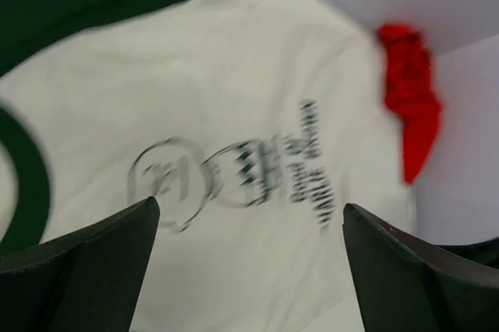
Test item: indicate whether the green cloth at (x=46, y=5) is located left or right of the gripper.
left
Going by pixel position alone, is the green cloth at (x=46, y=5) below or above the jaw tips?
Above
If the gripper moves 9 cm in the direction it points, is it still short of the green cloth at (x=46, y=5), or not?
Yes
